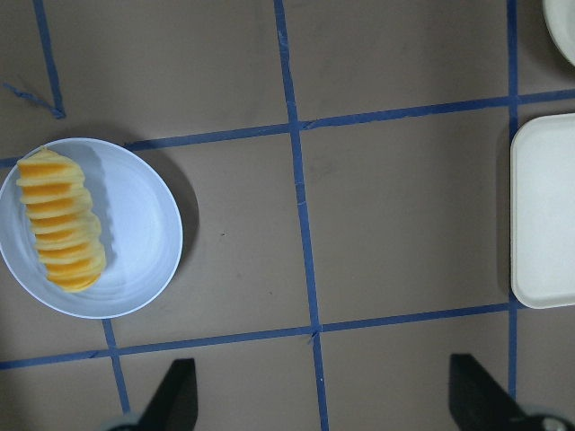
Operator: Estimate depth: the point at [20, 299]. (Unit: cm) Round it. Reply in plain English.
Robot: Approximately 49 cm.
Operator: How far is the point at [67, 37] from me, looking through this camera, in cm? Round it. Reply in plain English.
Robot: 43 cm.
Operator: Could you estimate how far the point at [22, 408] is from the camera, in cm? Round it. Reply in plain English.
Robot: Its depth is about 52 cm.
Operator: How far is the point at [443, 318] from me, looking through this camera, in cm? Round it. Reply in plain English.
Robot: The depth is 50 cm.
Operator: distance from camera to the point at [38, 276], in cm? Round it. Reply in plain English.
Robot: About 46 cm.
